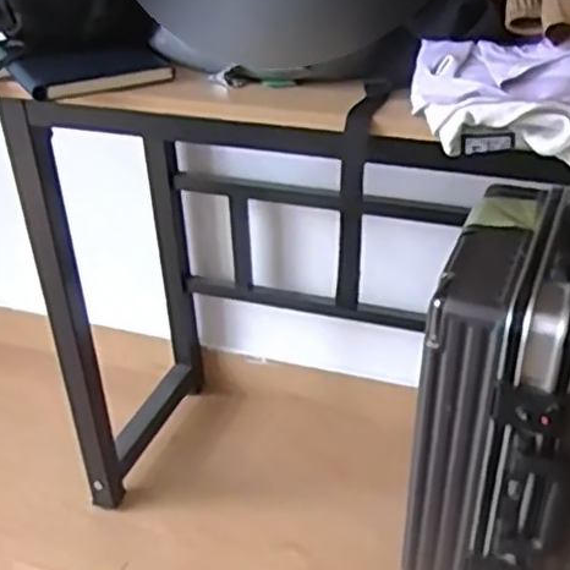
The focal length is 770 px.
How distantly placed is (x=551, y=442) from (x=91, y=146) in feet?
2.694

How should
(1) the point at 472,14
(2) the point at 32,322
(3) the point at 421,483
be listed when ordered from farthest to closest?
(2) the point at 32,322, (3) the point at 421,483, (1) the point at 472,14

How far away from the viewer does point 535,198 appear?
100.7 cm

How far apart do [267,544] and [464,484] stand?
41.3 cm

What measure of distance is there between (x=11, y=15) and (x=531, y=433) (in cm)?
72.8

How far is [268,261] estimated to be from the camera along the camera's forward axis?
1302 millimetres

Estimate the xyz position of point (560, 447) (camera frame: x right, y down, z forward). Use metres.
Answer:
(0.300, 0.176, 0.831)

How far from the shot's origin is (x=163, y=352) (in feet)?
4.940

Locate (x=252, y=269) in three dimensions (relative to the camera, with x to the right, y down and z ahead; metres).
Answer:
(-0.054, -0.025, 1.303)

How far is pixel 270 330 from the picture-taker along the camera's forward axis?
4.550 feet

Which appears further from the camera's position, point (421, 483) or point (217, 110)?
point (421, 483)

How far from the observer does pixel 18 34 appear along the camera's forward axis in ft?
2.898

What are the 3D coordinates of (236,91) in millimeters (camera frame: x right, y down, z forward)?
(-52, -210, 847)

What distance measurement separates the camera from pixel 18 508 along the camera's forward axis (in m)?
1.277

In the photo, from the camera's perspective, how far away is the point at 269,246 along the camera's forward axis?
4.235 ft

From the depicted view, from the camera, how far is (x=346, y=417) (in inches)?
56.58

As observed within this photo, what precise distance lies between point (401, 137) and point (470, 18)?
127 mm

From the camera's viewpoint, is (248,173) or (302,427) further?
(302,427)

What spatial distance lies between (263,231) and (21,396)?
0.581 meters

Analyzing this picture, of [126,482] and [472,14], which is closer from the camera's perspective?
[472,14]

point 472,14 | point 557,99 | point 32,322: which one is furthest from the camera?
point 32,322

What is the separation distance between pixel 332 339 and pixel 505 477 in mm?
554

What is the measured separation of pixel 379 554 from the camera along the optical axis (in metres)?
1.140
